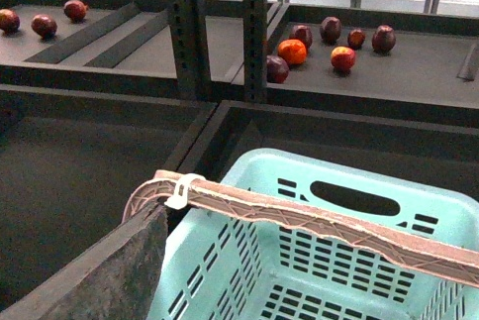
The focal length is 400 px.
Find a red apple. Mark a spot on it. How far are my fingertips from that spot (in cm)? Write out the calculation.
Where the fingertips would meet: pixel (324, 214), depth ≈ 10.2 cm
Red apple: pixel (343, 56), depth ≈ 116.4 cm
Ahead = object depth - fingertip depth = 116.4 - 10.2 = 106.2 cm
Right of the fingertips ≈ 15.1 cm
Down from the fingertips ≈ -23.9 cm
Total distance = √(ahead² + right² + down²) = √(106.2² + 15.1² + (-23.9)²) = 109.9 cm
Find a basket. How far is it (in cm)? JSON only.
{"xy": [262, 293], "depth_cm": 53.1}
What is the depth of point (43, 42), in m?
1.320
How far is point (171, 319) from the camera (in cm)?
35.4
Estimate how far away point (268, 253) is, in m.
0.545
